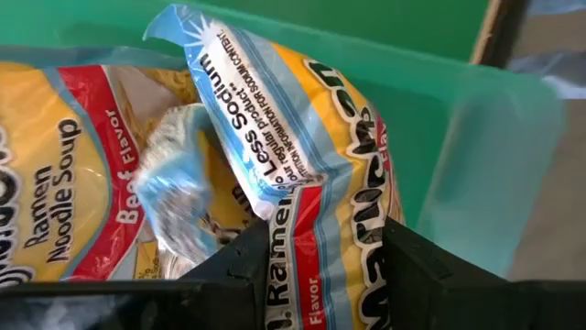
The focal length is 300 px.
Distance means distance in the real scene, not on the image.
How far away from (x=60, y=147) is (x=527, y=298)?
0.141m

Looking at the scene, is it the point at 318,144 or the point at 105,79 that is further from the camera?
the point at 105,79

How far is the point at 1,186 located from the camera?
9.9cm

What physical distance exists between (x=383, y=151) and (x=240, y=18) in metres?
0.125

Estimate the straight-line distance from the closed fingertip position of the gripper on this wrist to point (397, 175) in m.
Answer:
0.110

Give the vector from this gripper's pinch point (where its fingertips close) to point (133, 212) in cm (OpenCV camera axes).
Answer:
(-8.5, 0.1, 2.6)

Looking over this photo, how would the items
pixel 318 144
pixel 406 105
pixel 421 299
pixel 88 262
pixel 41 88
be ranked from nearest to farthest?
1. pixel 421 299
2. pixel 318 144
3. pixel 41 88
4. pixel 88 262
5. pixel 406 105

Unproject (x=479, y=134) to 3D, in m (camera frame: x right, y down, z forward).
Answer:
(0.125, -0.023, 0.200)

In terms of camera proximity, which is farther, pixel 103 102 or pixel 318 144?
pixel 103 102

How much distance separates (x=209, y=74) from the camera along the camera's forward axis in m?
0.094

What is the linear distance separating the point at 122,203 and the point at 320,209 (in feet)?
0.326

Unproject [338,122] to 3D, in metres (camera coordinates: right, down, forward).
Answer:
(0.012, -0.013, 0.084)

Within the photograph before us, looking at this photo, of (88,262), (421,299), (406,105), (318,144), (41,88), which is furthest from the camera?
(406,105)

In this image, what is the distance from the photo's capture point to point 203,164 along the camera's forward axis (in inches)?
4.33

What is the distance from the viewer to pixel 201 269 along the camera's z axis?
0.063 meters

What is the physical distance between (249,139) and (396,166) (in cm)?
13.8

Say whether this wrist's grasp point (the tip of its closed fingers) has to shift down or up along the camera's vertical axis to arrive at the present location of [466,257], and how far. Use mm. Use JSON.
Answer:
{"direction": "down", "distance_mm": 49}

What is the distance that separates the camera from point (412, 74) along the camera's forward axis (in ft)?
0.606

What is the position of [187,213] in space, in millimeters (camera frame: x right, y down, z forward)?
(-40, 16, 109)

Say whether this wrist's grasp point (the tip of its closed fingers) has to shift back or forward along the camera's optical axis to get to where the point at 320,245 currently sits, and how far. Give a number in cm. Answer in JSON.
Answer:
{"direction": "back", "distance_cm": 3.2}

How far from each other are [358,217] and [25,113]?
0.119 metres

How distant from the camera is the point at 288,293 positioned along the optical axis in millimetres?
78

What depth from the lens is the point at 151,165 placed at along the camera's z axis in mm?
111

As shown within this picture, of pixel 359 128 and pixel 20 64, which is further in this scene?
pixel 20 64

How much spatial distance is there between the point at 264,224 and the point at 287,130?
0.028 m

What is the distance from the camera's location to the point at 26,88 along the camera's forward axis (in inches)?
4.11

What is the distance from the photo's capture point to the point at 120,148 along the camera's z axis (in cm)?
12.5
